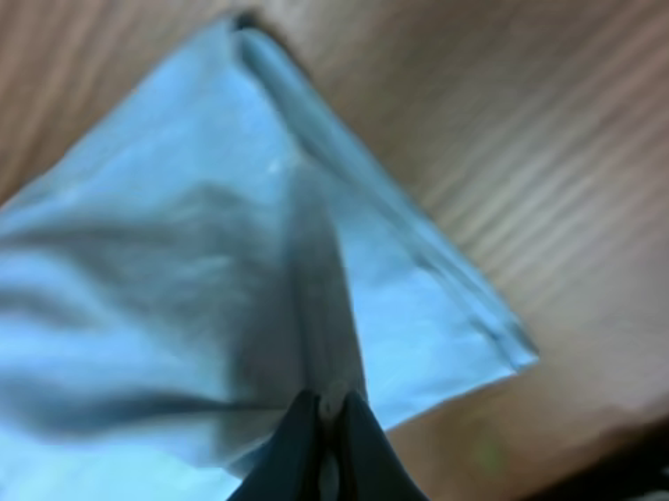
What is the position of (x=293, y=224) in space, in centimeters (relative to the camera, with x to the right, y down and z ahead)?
(-1.7, -1.1, 18.6)

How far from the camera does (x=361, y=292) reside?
20.0 cm

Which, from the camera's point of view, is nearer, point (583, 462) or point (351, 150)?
point (351, 150)

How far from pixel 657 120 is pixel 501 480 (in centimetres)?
22.4

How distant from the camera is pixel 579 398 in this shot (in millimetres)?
242

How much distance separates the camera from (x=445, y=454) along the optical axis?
0.27 metres

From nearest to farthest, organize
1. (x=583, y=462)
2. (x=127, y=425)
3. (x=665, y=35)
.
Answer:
(x=665, y=35) → (x=127, y=425) → (x=583, y=462)

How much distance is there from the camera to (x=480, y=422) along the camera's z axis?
0.26 meters

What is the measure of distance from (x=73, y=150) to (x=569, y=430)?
28.6 centimetres

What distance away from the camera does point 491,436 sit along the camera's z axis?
0.26 meters

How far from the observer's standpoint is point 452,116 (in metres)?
0.17

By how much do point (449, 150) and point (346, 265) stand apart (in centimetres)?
6.2

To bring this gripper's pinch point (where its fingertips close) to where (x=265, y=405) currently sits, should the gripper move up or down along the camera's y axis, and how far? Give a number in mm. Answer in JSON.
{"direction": "down", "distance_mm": 41}

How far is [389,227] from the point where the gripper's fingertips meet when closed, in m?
0.11

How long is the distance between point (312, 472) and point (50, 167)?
0.585 feet

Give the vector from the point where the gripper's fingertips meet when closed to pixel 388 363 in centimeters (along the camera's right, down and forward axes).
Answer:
(2.8, 2.1, 12.5)

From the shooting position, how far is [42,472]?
0.779ft

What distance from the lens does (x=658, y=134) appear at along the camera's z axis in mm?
168

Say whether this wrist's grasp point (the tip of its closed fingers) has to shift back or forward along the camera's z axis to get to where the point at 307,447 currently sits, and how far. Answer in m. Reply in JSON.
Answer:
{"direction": "back", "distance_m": 0.028}

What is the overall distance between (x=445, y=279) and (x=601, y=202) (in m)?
0.07

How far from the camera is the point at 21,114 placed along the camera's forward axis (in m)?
0.17

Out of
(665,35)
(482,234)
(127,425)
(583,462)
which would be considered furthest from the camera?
(583,462)

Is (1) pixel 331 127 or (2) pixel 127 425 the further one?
(2) pixel 127 425

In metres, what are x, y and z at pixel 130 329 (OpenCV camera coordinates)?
(-0.093, 0.036, 0.205)

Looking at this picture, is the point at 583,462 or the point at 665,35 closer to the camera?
the point at 665,35

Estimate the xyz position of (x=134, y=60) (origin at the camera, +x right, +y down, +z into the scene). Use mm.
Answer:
(-73, -69, 162)
